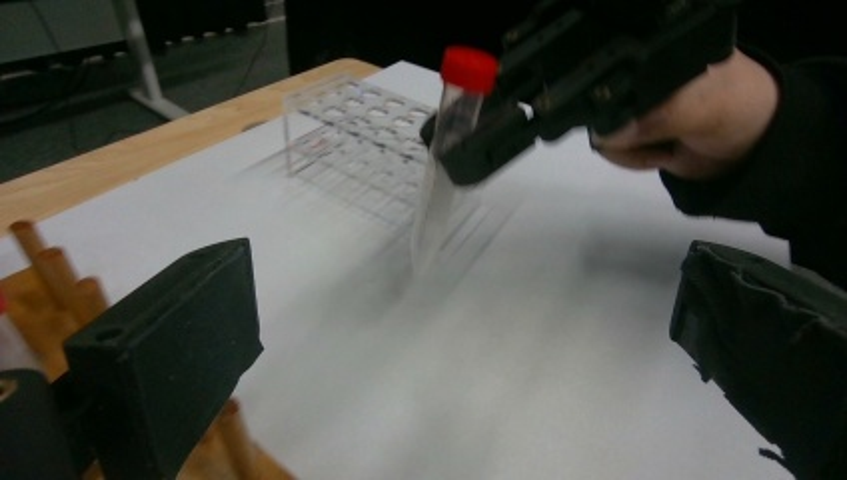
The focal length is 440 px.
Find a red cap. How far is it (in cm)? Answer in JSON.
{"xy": [468, 65], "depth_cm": 16.1}
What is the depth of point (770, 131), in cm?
21.0
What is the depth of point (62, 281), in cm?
20.0
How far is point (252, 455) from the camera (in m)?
0.18
